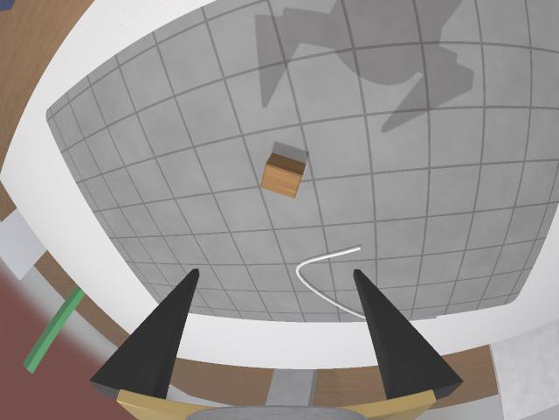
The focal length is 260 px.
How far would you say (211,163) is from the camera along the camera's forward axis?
10.36 inches

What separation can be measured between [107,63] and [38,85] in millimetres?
168

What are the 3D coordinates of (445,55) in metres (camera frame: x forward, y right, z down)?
(0.157, 0.132, -0.123)

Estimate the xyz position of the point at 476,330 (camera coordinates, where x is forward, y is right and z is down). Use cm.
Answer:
(34.4, 34.9, 21.3)

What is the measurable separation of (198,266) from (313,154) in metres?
0.24

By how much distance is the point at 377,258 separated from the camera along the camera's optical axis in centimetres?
29.1

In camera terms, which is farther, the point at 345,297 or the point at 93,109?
the point at 345,297

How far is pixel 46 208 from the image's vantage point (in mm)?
405

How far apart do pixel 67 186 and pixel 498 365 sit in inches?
64.88

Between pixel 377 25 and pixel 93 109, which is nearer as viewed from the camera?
pixel 377 25

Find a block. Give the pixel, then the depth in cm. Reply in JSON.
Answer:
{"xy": [282, 175], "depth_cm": 22.4}

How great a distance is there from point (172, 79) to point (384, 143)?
204mm

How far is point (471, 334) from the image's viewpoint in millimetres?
354

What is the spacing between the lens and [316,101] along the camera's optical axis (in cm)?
20.7

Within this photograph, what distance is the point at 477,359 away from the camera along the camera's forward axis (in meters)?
1.67

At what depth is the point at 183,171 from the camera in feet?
0.91

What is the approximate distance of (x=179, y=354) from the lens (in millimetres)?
671

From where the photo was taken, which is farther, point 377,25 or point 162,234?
point 162,234
